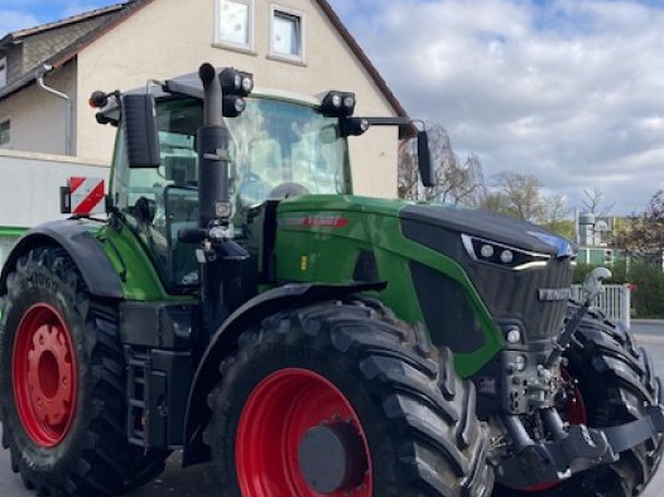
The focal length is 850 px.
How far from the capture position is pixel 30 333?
19.5 ft

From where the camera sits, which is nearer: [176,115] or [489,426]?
[489,426]

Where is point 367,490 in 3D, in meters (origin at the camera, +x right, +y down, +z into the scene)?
(0.15, 1.03, 3.59)

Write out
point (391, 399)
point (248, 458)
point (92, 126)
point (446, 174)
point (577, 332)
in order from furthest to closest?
point (446, 174) → point (92, 126) → point (577, 332) → point (248, 458) → point (391, 399)

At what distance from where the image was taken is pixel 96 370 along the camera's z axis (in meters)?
4.99

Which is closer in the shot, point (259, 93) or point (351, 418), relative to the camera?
point (351, 418)

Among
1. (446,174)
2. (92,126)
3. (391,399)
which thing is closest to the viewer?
(391,399)

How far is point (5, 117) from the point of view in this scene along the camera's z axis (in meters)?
20.4

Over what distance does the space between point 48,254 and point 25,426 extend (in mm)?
1192

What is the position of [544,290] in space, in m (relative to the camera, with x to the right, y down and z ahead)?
(0.97, 0.19, 3.87)

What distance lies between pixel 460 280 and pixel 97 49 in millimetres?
14774

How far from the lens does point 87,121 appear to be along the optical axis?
1681cm

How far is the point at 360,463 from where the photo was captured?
3.56m

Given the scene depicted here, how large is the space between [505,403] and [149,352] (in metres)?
2.13

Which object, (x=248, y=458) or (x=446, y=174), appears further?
(x=446, y=174)

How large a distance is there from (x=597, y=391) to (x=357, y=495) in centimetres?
150

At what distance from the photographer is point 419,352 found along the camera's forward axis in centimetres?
340

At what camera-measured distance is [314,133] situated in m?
5.27

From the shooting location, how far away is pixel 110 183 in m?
5.90

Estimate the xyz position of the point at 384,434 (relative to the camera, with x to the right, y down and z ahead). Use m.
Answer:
(0.20, 0.72, 3.27)

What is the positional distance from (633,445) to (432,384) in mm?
1189

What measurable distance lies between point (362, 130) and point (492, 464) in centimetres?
258

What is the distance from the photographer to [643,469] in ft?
14.4
